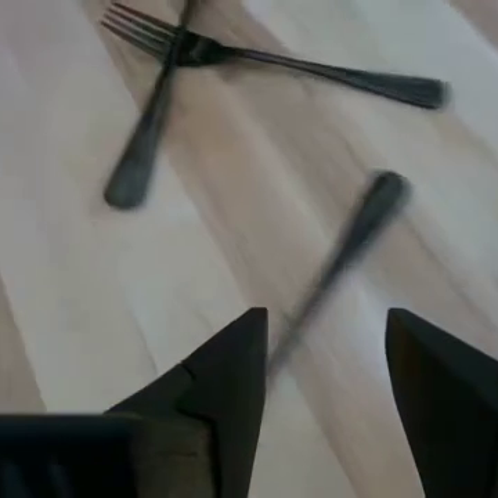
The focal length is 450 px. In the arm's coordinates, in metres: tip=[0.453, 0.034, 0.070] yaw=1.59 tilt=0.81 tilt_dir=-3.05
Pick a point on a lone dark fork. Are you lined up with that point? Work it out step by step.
Lone dark fork: at (347, 249)
Spot straight below the gripper: (324, 377)
Error right in the image ≈ 0.012 m
Error up in the image ≈ 0.055 m
Image right, in the arm's axes = (cos(yaw), sin(yaw)) = (cos(1.59), sin(1.59)) = (-0.019, 1.000)
Image up, in the arm's axes = (-sin(yaw), cos(yaw)) = (-1.000, -0.019)
Move = error right × image right + error up × image up = 0.012 × (-0.019, 1.000) + 0.055 × (-1.000, -0.019) = (-0.055, 0.011) m
New position = tip + move = (0.453, 0.034) + (-0.055, 0.011) = (0.398, 0.045) m
Length of the move = √((-0.055)² + 0.011²) = 0.056 m
Lined up (within 0.02 m)? 0.056 ≥ 0.02, so no
